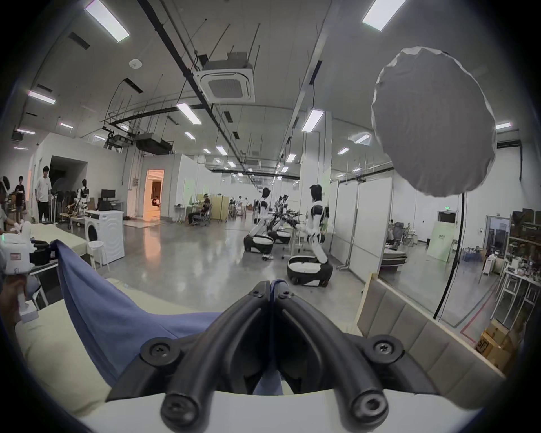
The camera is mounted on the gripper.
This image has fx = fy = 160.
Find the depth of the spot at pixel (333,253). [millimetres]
3783 mm.
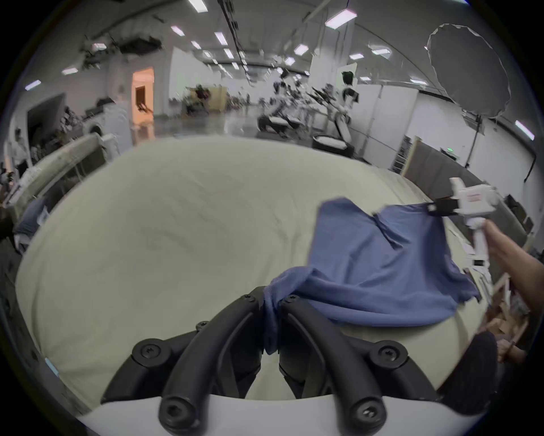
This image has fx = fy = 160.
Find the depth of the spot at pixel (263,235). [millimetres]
303 mm.
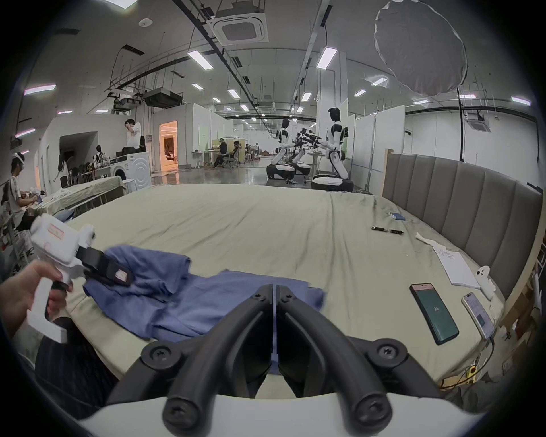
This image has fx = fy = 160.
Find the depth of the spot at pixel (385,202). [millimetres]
889 mm.
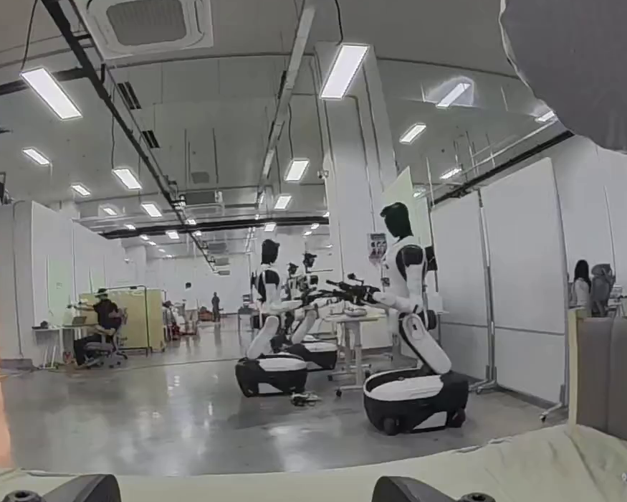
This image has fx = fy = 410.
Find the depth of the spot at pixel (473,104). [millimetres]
7951 mm.
